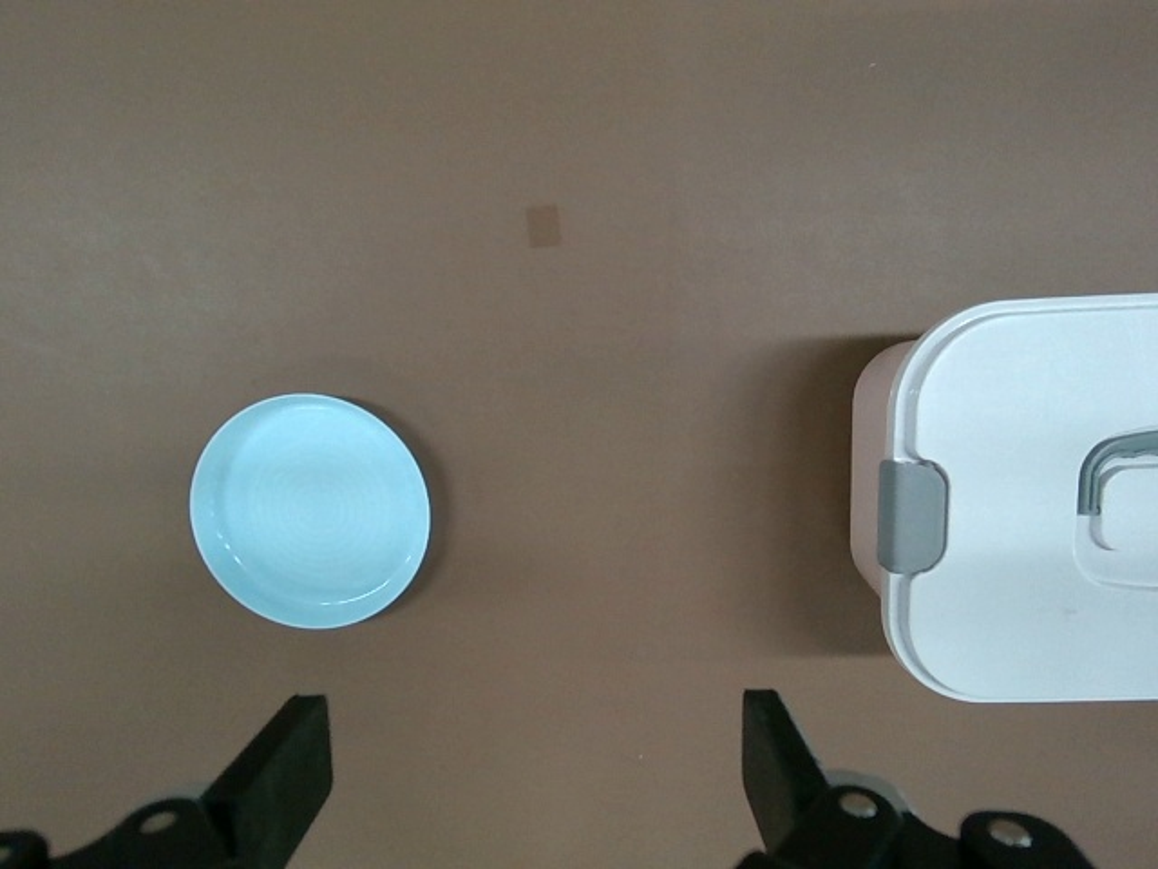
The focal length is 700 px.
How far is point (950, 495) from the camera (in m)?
0.39
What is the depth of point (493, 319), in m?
0.53
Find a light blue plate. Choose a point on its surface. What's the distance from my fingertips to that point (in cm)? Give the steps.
Where the fingertips would meet: pixel (540, 707), depth ≈ 16.4 cm
Light blue plate: pixel (308, 498), depth ≈ 55.2 cm
Forward = object depth - fingertip depth = 55.2 - 16.4 = 38.8 cm
Right of the fingertips ≈ -20.8 cm
Down from the fingertips ≈ -1.8 cm
Total distance = √(forward² + right² + down²) = √(38.8² + (-20.8)² + (-1.8)²) = 44.1 cm
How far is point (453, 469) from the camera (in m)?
0.55
